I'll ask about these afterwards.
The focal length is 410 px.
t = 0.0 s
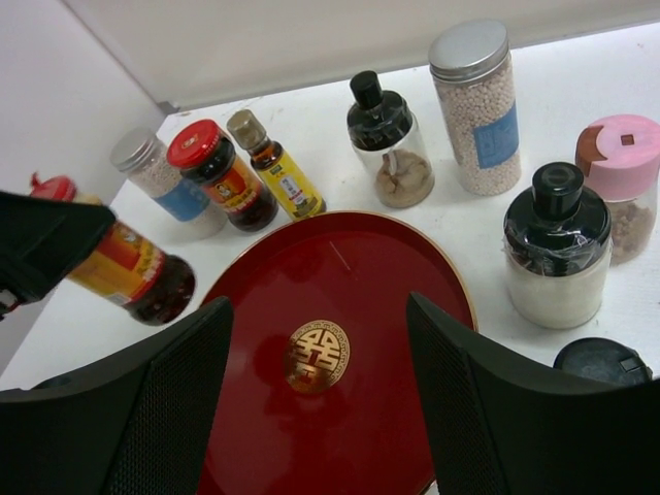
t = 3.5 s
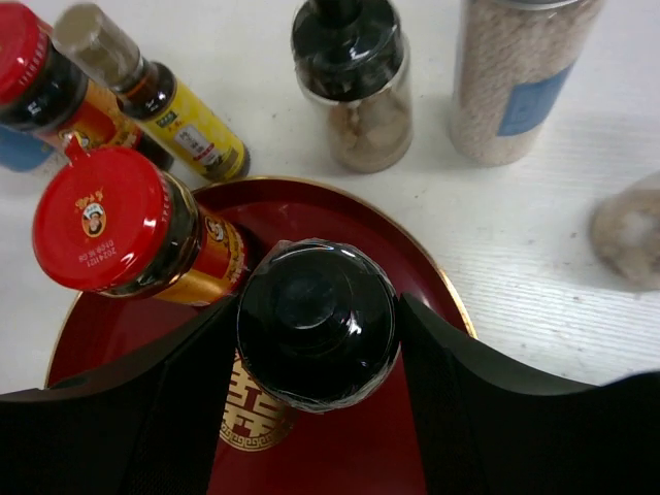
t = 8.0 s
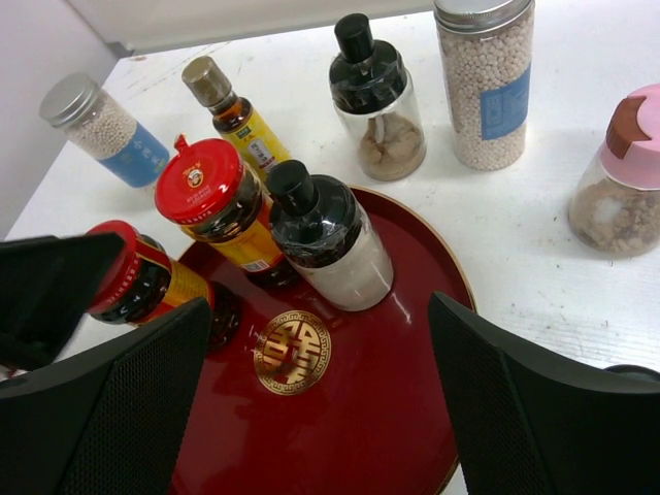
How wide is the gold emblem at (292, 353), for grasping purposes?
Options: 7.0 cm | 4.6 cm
7.0 cm
